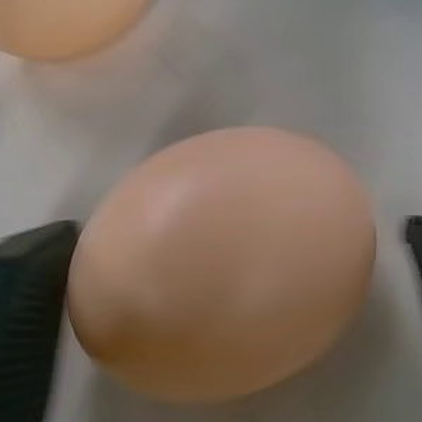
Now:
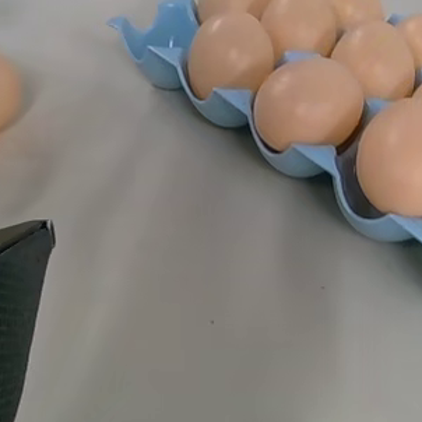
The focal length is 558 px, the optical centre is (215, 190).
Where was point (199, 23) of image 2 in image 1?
out of view
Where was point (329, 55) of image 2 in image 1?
out of view
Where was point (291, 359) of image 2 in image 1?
out of view
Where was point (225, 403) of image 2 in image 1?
out of view
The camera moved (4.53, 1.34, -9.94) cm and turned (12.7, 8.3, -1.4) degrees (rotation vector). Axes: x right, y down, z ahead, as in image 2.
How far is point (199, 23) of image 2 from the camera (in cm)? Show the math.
In image 1: out of view, so can't triangulate
Depth by eye ≈ 31.0 cm
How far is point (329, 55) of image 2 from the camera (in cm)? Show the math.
In image 1: out of view, so can't triangulate
Depth by eye ≈ 28.5 cm
